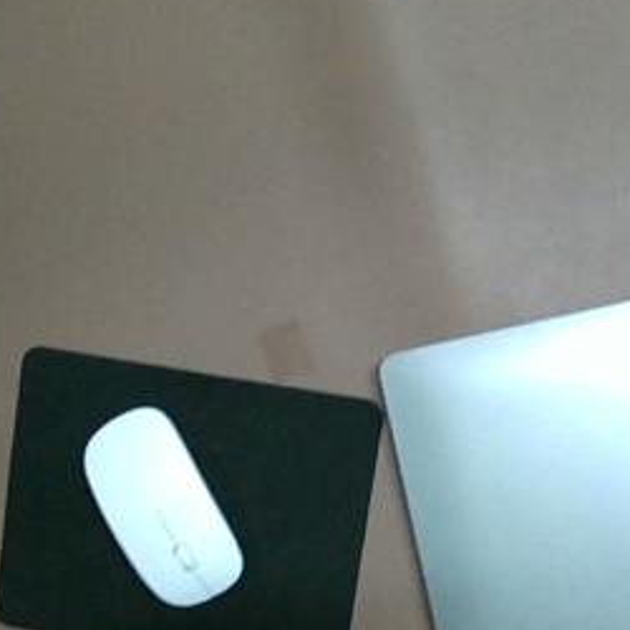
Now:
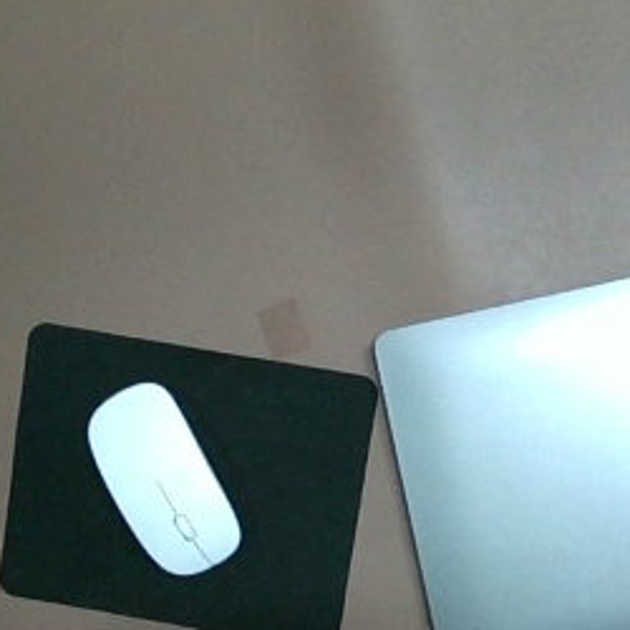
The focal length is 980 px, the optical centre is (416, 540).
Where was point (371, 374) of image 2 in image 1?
[376, 398]
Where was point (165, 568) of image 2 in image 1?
[164, 599]
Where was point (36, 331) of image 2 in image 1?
[30, 354]
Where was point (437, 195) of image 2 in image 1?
[443, 213]
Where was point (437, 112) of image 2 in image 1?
[443, 127]
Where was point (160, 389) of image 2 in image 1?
[157, 414]
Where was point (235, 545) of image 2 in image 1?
[237, 575]
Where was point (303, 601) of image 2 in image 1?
out of view
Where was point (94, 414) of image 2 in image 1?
[90, 440]
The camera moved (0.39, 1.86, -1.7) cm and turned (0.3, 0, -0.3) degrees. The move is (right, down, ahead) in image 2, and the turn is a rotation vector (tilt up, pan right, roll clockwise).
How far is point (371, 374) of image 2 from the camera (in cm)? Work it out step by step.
Match in image 1: (376, 398)
Lens distortion: small
With the camera's turn undone = (376, 398) rotated by (-0.3, 0, 0.3) degrees = (377, 403)
Shift in y = 403 − 374 = 29 px
Pixels from centre = 403 − 540 = -137 px
Depth = (focal length × move down − pixels from centre × move ahead) / shift = (980 × 1.86 − (-137) × (-1.7)) / 29 = (1822.8 − 232.9) / 29 = 1589.9 / 29 = 54.8 cm
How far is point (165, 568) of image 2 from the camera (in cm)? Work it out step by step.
Match in image 1: (164, 599)
Lens distortion: small
With the camera's turn undone = (164, 599) rotated by (-0.3, 0, 0.3) degrees = (164, 603)
Shift in y = 603 − 568 = 35 px
Pixels from centre = 603 − 540 = 63 px
Depth = (focal length × move down − pixels from centre × move ahead) / shift = (980 × 1.86 − 63 × (-1.7)) / 35 = (1822.8 − (-107.1)) / 35 = 1929.9 / 35 = 55.1 cm
